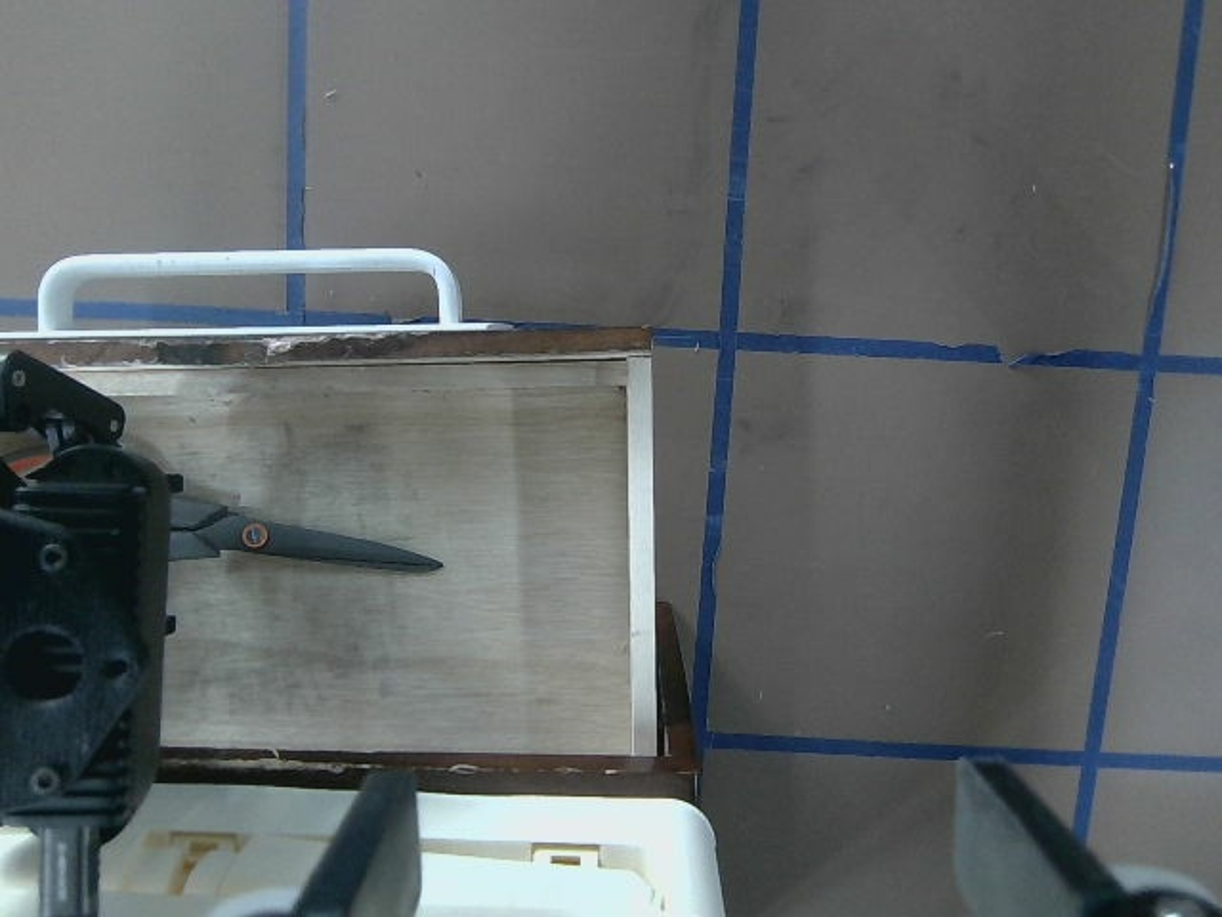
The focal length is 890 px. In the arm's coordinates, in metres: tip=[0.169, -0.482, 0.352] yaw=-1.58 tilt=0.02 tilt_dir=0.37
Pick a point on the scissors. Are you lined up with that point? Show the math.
Scissors: at (205, 530)
Going straight down, the gripper lands at: (652, 559)
Offset right in the image ~ -0.193 m
Offset up in the image ~ 0.011 m
Image right, in the arm's axes = (cos(yaw), sin(yaw)) = (cos(-1.58), sin(-1.58)) = (-0.009, -1.000)
Image up, in the arm's axes = (-sin(yaw), cos(yaw)) = (1.000, -0.009)
Move = offset right * image right + offset up * image up = -0.193 * (-0.009, -1.000) + 0.011 * (1.000, -0.009) = (0.013, 0.193) m
New position = tip + move = (0.169, -0.482) + (0.013, 0.193) = (0.182, -0.289) m
Distance to move = sqrt(0.013**2 + 0.193**2) = 0.193 m
Lined up (within 0.02 m)? 0.193 >= 0.02, so no
